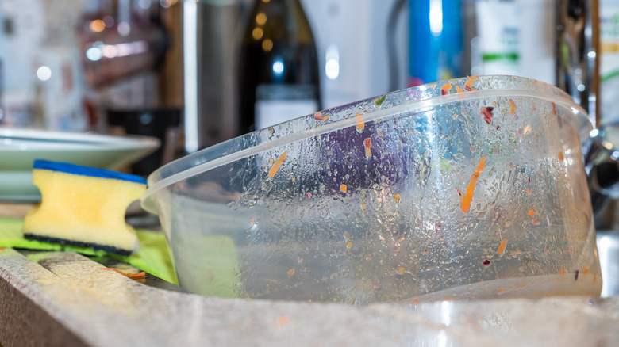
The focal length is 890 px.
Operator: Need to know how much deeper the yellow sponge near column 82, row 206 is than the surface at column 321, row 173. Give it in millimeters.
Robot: Around 99 millimetres
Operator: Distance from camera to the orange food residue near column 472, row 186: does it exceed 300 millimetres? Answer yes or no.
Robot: Yes
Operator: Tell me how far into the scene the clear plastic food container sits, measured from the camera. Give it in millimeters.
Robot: Around 458 millimetres
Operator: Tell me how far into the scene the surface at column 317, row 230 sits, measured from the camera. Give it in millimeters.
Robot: Around 468 millimetres
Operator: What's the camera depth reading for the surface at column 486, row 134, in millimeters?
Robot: Around 466 millimetres
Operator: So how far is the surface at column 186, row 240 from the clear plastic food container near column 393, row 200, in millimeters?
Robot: Around 130 millimetres
